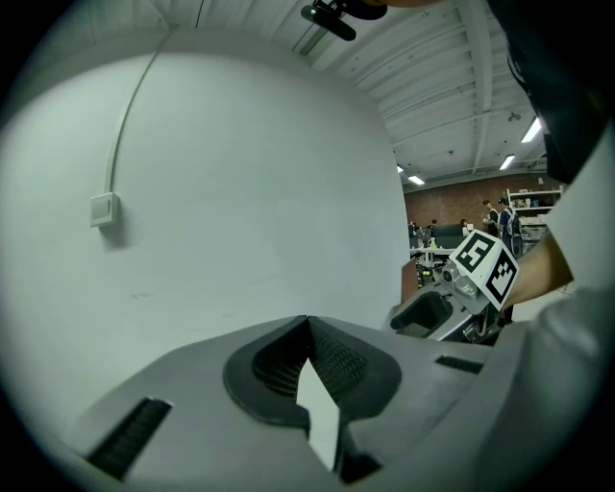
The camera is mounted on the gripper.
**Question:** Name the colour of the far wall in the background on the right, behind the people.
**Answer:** Reddish brown

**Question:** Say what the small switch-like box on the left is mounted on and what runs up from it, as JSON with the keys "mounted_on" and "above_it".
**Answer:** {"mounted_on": "white wall", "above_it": "thin cable or conduit"}

**Question:** Pixel (357,210) or pixel (233,241): which one is nearer the camera?
**Answer:** pixel (233,241)

**Question:** Can you see whether pixel (373,169) or pixel (275,131) is farther from the camera?
**Answer:** pixel (373,169)

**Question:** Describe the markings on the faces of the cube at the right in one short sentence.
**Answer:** Its visible faces have blocky black-and-white square marker patterns.

